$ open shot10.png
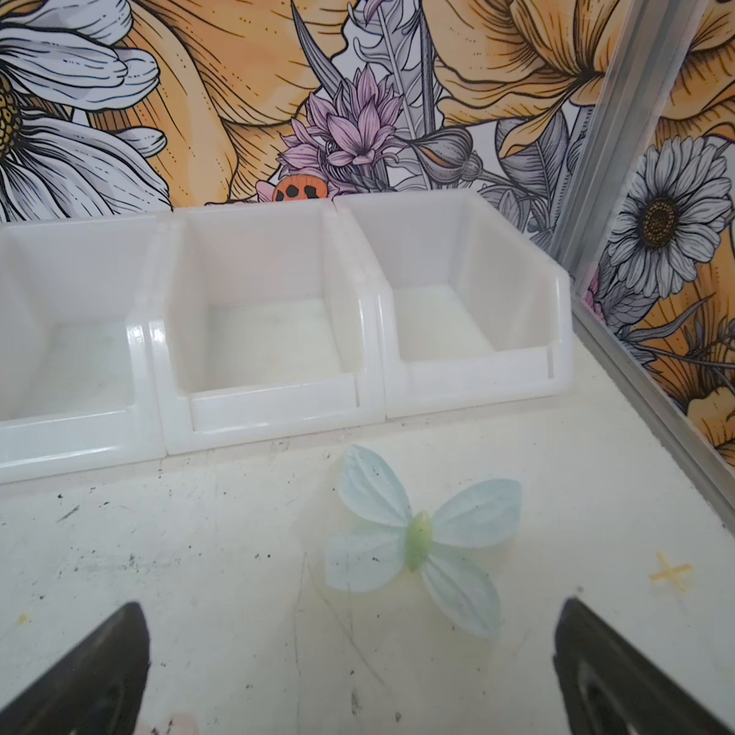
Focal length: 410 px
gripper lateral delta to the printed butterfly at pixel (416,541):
right by 3.2 centimeters
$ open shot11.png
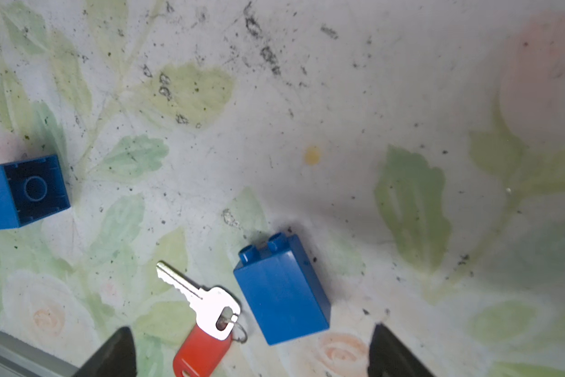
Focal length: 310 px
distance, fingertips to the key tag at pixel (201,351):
9.4 centimeters
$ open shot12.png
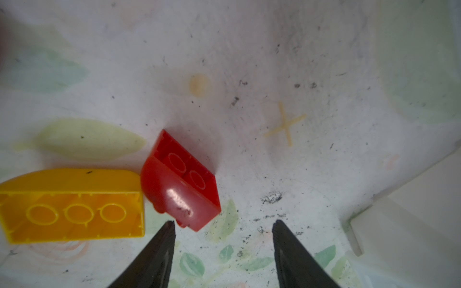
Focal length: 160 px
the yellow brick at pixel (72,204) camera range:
8.3 centimeters
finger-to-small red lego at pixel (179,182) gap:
4.2 centimeters
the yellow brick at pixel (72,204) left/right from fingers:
left by 7.8 centimeters
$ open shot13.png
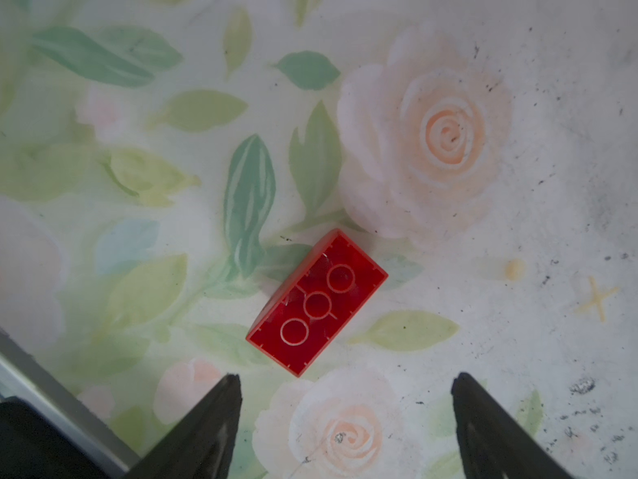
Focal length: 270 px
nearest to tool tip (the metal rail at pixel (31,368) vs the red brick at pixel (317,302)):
the red brick
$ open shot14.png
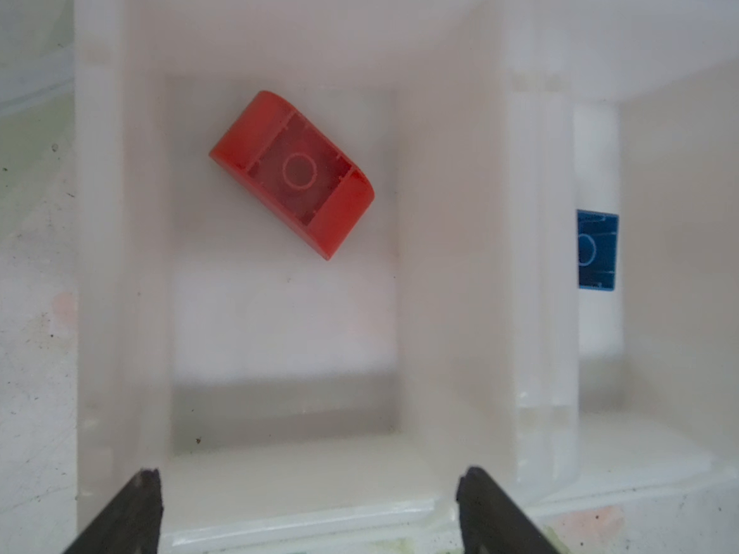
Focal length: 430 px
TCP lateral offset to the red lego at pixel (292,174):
left by 0.8 centimeters
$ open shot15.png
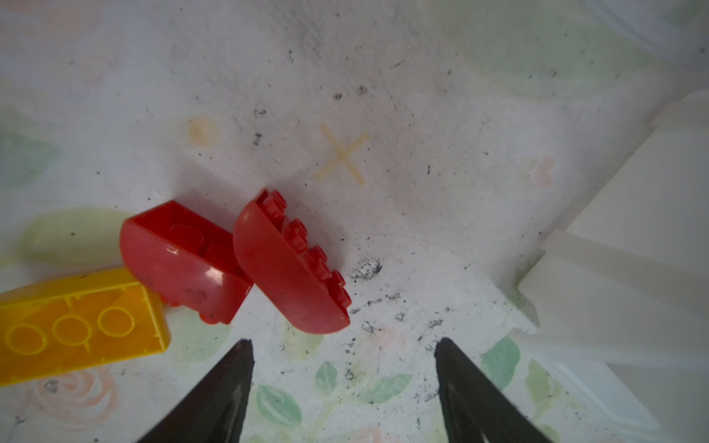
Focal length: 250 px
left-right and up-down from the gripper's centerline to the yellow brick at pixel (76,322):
left by 10.8 centimeters and up by 0.7 centimeters
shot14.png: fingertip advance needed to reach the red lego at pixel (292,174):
9.5 centimeters
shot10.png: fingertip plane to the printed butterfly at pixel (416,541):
9.5 centimeters
